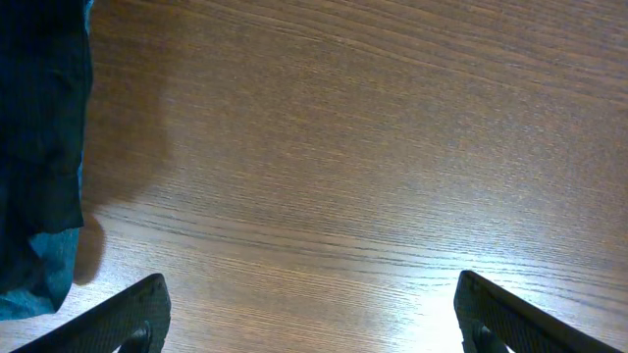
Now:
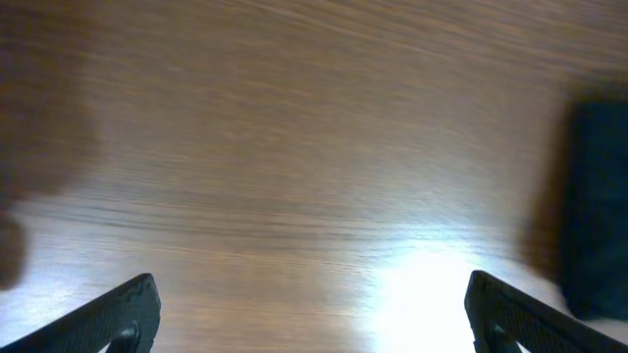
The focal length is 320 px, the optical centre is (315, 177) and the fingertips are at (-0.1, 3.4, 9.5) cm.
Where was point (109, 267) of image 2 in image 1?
[170, 271]
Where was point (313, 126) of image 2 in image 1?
[370, 149]
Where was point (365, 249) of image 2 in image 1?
[416, 276]
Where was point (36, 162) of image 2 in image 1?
[120, 172]
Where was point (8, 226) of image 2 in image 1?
[91, 227]
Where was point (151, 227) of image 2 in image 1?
[211, 238]
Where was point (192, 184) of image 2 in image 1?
[252, 200]
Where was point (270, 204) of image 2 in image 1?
[323, 224]
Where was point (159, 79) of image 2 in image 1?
[230, 102]
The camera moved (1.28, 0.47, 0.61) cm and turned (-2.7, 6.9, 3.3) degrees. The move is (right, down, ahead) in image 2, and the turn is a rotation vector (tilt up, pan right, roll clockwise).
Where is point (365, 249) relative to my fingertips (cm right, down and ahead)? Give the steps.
In image 1: (416, 276)
Lens distortion: small
Without the rotation = (416, 276) rotated by (2.7, -6.9, -3.3) degrees = (379, 252)
Shift in x = 379 − 365 = 14 px
Pixels from centre = 379 − 315 = 64 px
Depth = (focal length × move right − pixels from centre × move ahead) / shift = (320 × 1.28 − 64 × 0.61) / 14 = (409.6 − 39.04) / 14 = 370.56 / 14 = 26.5 cm
Right of the camera = (x − centre x) × depth / focal length = (365 − 315) × 26.5 / 320 = 4.1 cm
Down from the camera = (y − centre y) × depth / focal length = (249 − 177) × 26.5 / 320 = 6.0 cm
From the fingertips = (right, down, depth) − fingertips = (4.1, 6.0, 26.5) − (-0.1, 3.4, 9.5) = (4.2, 2.6, 17.0) cm
If I closed now, would that point be between the fingertips? no
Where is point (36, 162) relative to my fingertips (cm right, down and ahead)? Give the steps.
In image 1: (120, 172)
Lens distortion: small
Without the rotation = (120, 172) rotated by (2.7, -6.9, -3.3) degrees = (62, 169)
Shift in x = 62 − 36 = 26 px
Pixels from centre = 62 − 315 = -253 px
Depth = (focal length × move right − pixels from centre × move ahead) / shift = (320 × 1.28 − (-253) × 0.61) / 26 = (409.6 − (-154.33)) / 26 = 563.93 / 26 = 21.7 cm
Right of the camera ≈ -19.2 cm
Down from the camera ≈ -1.0 cm
From the fingertips = (right, down, depth) − fingertips = (-19.2, -1.0, 21.7) − (-0.1, 3.4, 9.5) = (-19.1, -4.4, 12.2) cm
If I closed now, would that point be between the fingertips? no
